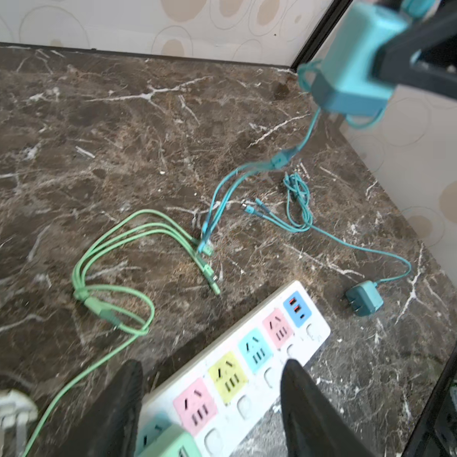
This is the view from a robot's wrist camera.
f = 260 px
Looking at the teal plug near (365, 299) and the white power strip near (220, 394), the one closer to the robot's fingers is the white power strip.
